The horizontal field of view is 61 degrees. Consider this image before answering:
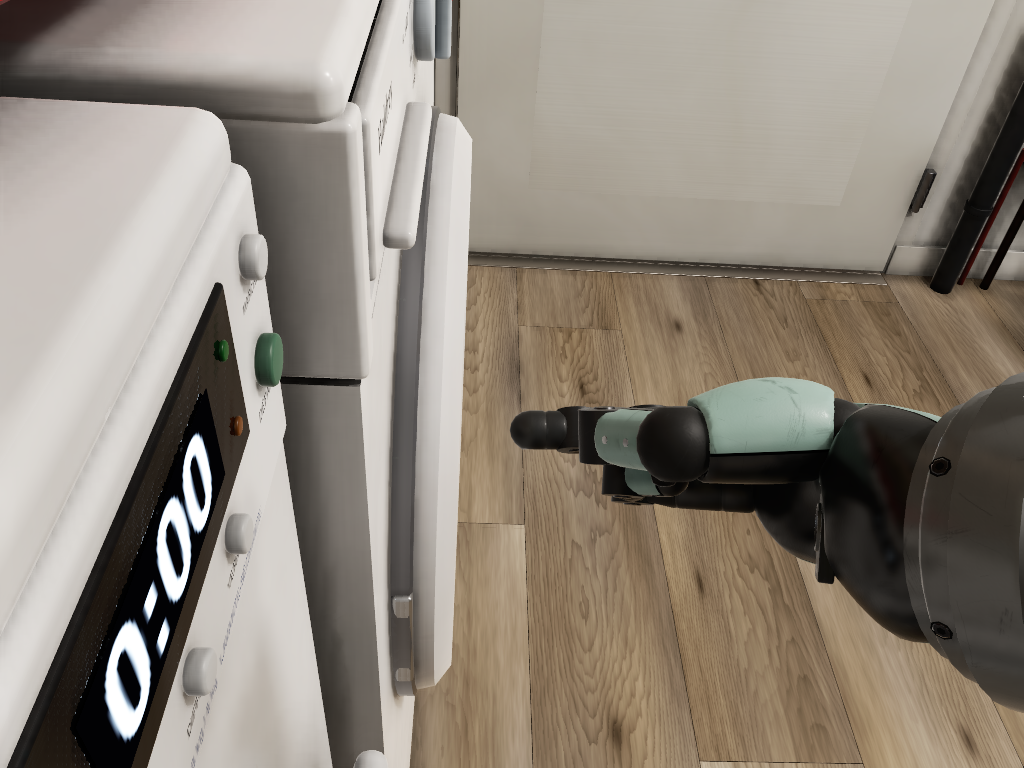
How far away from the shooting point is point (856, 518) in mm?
183

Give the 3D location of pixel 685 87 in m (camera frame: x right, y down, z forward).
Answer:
(0.306, -0.524, 1.523)

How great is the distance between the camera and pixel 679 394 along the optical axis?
147.2 cm

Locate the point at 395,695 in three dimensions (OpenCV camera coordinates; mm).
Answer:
(-90, 241, 668)

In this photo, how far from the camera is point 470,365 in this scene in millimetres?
1494

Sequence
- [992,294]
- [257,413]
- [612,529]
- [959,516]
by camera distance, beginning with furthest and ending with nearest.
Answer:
[992,294], [612,529], [257,413], [959,516]

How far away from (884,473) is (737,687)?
3.194ft

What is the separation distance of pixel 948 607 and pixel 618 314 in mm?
1501

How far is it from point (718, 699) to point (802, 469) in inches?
37.03

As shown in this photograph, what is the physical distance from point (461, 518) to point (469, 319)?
1.557ft

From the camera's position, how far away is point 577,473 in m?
1.317

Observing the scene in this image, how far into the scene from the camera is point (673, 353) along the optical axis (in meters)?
1.557

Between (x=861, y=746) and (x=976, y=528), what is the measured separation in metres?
1.012

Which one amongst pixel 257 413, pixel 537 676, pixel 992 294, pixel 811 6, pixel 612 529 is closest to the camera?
pixel 257 413

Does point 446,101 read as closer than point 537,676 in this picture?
No

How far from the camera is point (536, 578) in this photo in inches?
45.87

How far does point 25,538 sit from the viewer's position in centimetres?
14.4

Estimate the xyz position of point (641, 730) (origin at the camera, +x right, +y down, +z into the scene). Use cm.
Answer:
(15.2, 40.6, 101.2)

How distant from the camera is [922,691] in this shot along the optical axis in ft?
3.526

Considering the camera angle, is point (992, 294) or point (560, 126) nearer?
point (560, 126)

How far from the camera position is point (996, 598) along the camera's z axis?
0.145m

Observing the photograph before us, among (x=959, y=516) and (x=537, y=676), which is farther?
(x=537, y=676)

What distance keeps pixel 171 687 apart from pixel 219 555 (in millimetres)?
49
